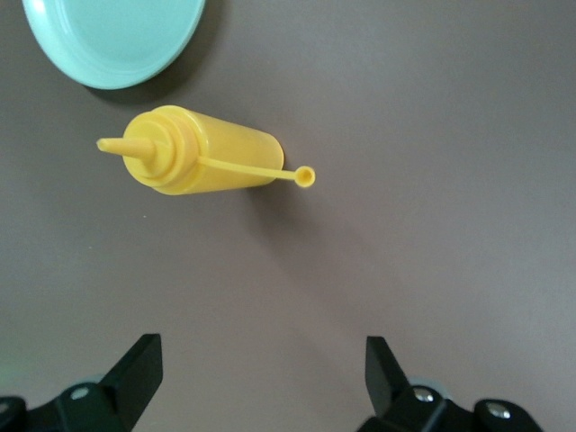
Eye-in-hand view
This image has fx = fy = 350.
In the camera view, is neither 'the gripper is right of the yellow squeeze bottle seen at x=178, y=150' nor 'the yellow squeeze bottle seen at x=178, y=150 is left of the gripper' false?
Yes.
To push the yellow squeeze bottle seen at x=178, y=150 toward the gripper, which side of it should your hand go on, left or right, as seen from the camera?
Left.
